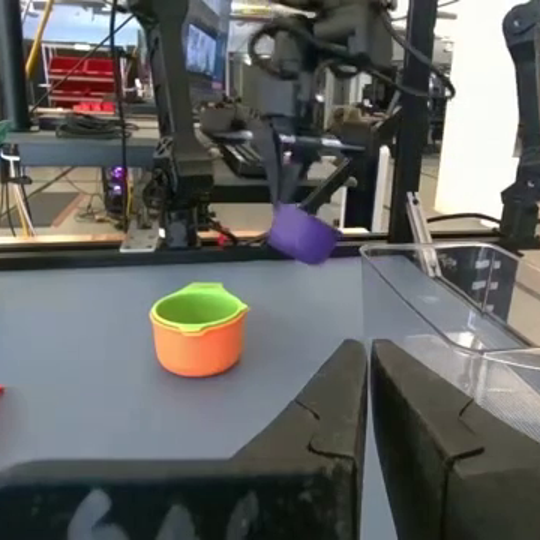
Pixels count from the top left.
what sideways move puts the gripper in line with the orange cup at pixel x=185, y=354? Left 13.0 centimeters
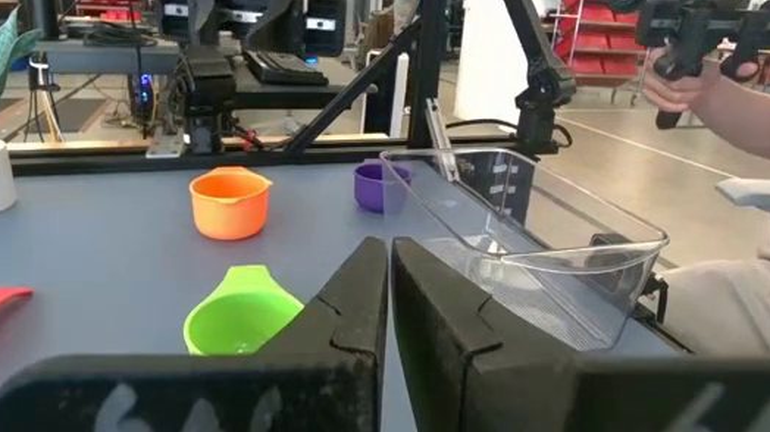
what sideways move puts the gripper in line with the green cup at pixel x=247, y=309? Left 8.1 centimeters
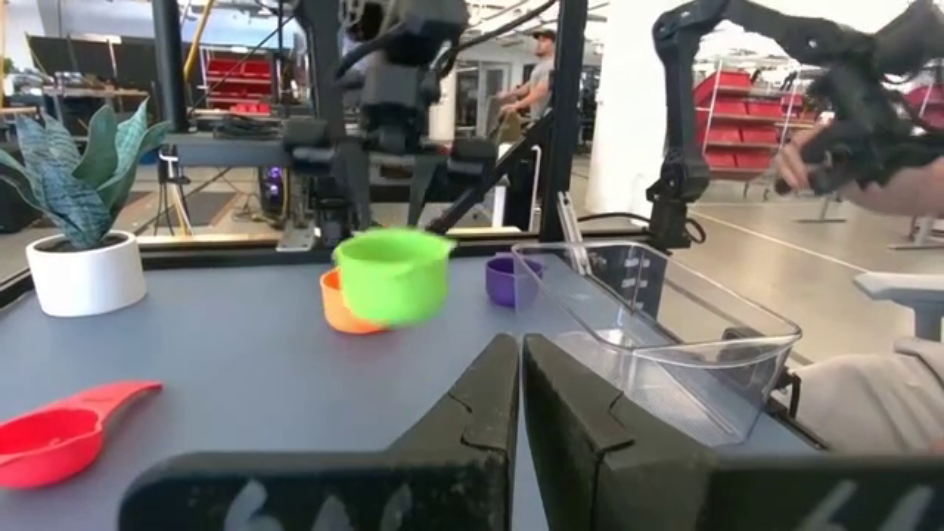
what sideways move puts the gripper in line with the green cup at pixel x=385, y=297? Left 7.2 centimeters
